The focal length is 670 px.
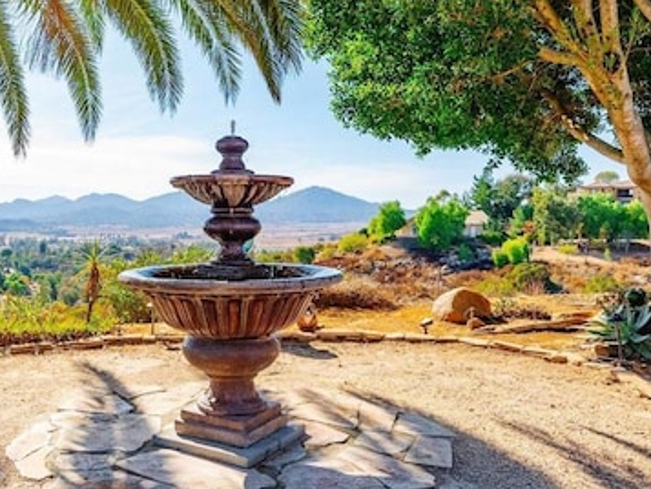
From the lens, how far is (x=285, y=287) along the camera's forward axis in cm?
383

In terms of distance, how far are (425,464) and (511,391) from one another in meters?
2.09

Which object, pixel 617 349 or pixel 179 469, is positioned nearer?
pixel 179 469

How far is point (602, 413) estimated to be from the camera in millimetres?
5439

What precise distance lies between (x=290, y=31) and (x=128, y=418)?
3.91 meters

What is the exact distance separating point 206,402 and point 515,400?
265 centimetres

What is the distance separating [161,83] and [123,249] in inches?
154

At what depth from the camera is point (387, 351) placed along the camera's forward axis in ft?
24.7

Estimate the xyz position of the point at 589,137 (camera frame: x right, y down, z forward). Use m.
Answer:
(3.34, -1.38, 9.04)

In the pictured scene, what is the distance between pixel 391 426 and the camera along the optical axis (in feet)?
15.7

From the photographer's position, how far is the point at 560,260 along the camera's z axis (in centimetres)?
1936

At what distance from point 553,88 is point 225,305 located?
21.6 ft

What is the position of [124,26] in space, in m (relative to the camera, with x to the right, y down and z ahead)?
(-2.26, -2.46, 7.21)

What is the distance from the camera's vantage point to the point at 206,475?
12.1ft

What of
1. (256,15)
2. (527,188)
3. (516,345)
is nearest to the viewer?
(256,15)

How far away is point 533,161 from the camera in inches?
383

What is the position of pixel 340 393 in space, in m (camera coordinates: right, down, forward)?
(0.10, 1.21, 5.55)

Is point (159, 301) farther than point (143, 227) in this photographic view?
No

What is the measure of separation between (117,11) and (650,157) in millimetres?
6250

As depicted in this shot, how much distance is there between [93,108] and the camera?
7959 mm

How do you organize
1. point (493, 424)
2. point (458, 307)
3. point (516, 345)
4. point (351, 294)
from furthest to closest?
point (351, 294)
point (458, 307)
point (516, 345)
point (493, 424)

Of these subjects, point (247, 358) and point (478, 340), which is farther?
point (478, 340)

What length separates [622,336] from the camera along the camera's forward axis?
7227mm
